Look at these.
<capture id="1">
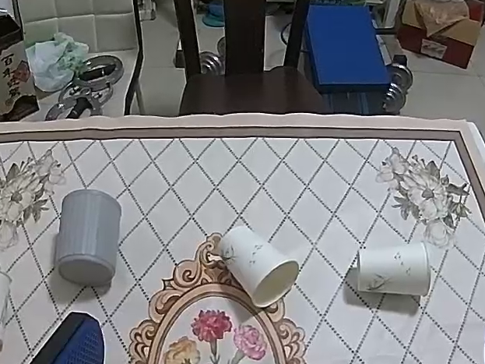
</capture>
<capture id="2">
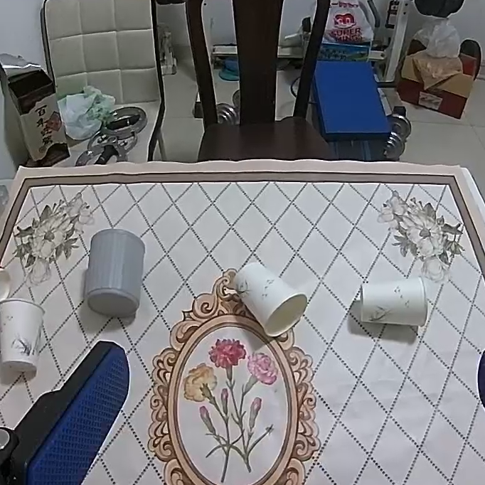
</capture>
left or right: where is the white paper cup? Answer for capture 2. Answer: Right.
